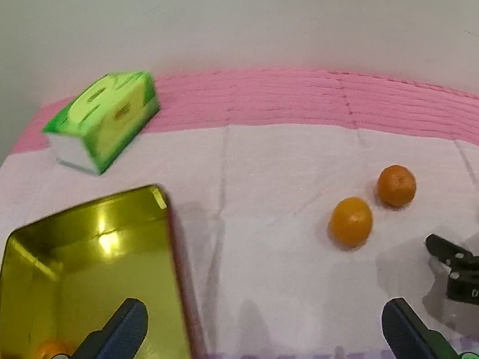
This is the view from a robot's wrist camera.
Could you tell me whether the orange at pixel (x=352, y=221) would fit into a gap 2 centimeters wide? no
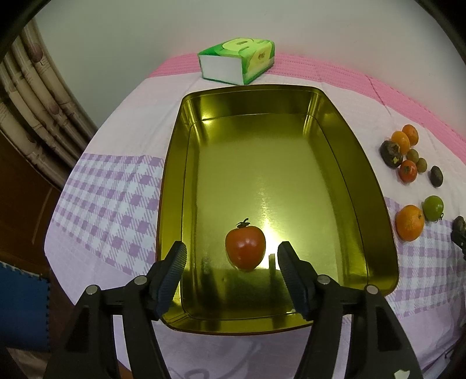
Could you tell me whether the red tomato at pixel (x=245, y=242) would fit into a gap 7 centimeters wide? yes
